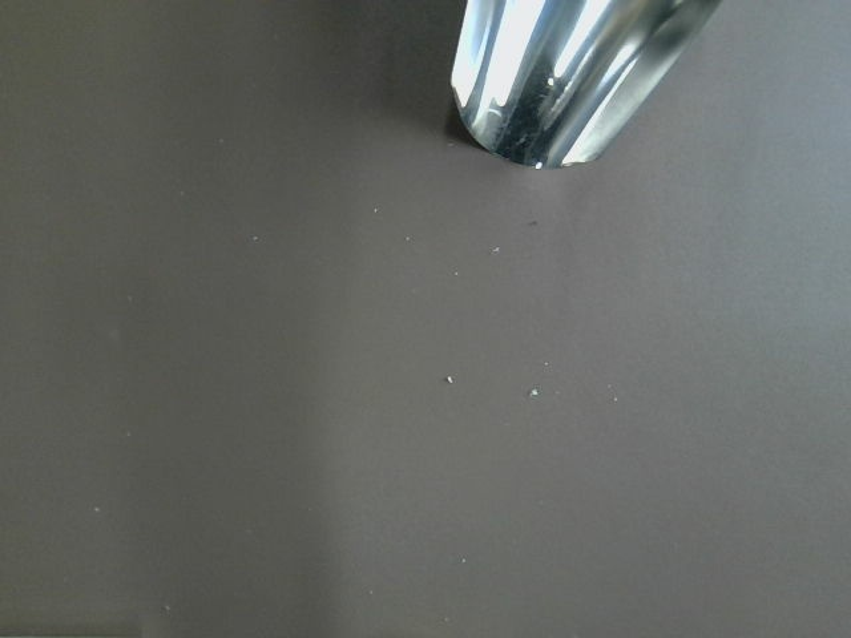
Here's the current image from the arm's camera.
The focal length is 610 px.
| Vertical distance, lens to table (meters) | 0.276 |
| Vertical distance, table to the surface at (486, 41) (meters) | 0.024 |
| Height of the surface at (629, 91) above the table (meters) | 0.025 |
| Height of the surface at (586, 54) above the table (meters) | 0.022 |
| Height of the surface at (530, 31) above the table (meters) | 0.022 |
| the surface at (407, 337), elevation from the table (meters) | 0.000 |
